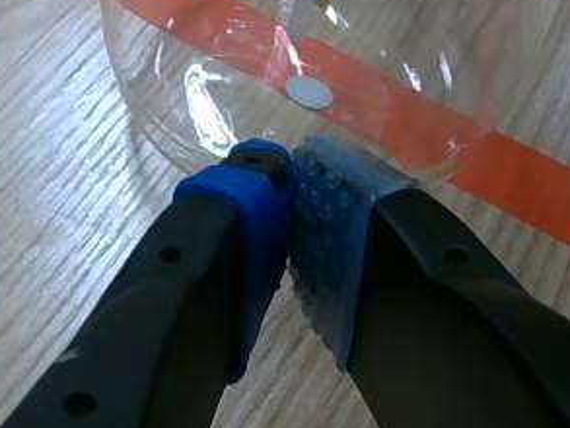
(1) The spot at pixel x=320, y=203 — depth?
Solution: Roughly 13.8 cm.
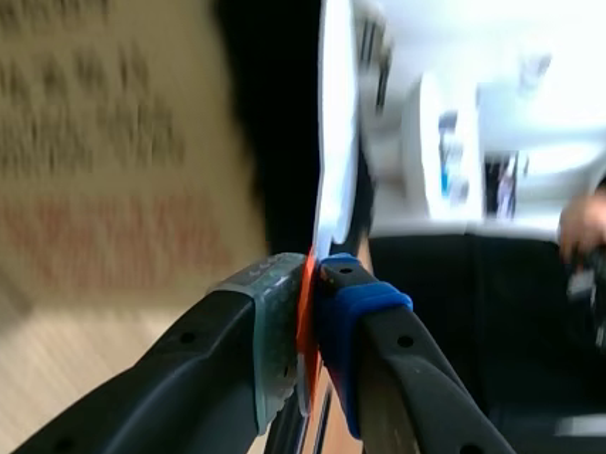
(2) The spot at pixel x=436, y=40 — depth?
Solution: Roughly 247.7 cm.
